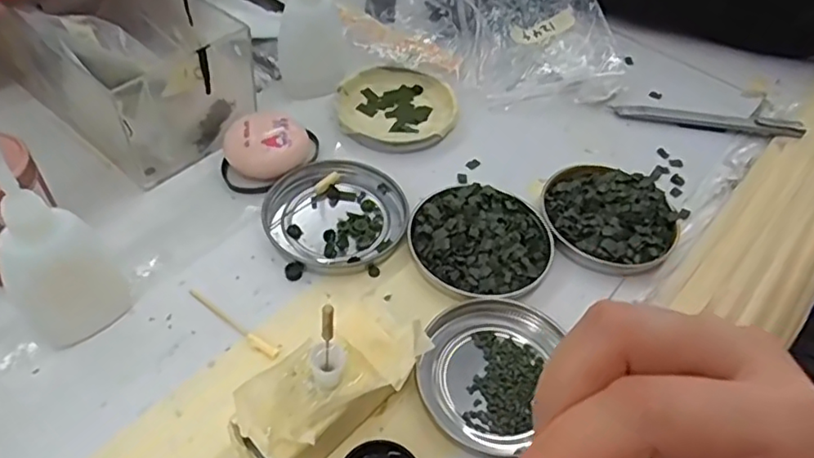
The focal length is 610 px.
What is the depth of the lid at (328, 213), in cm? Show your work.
Edges: (260, 215), (408, 215)
True size ≈ 8.5 cm
Size in the image = 408 − 260 = 148 px
Depth = focal length × true size / size in the image = 610 × 8.5 / 148 = 35.0 cm
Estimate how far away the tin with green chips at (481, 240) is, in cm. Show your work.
Edges: (407, 240), (553, 240)
True size ≈ 8.1 cm
Size in the image = 553 − 407 = 146 px
Depth = focal length × true size / size in the image = 610 × 8.1 / 146 = 33.8 cm
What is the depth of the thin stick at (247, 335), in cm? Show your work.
Edges: (189, 292), (278, 355)
True size ≈ 5.3 cm
Size in the image = √((278 − 189)² + (355 − 292)²) = 109 px
Depth = focal length × true size / size in the image = 610 × 5.3 / 109 = 29.7 cm
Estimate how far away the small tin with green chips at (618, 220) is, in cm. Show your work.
Edges: (541, 213), (678, 213)
True size ≈ 8.0 cm
Size in the image = 678 − 541 = 137 px
Depth = focal length × true size / size in the image = 610 × 8.0 / 137 = 35.6 cm
